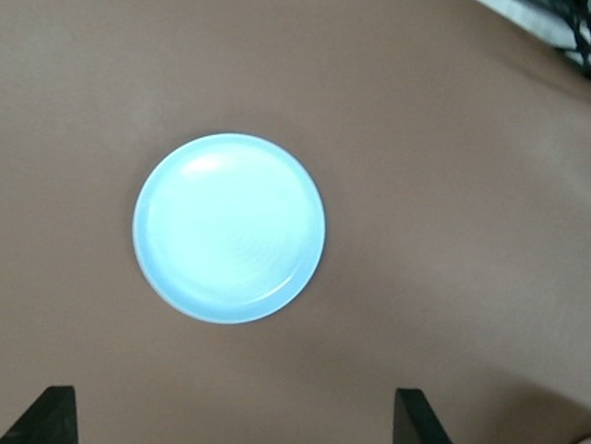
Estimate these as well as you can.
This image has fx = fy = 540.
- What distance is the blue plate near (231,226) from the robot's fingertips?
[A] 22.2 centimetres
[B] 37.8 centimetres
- B
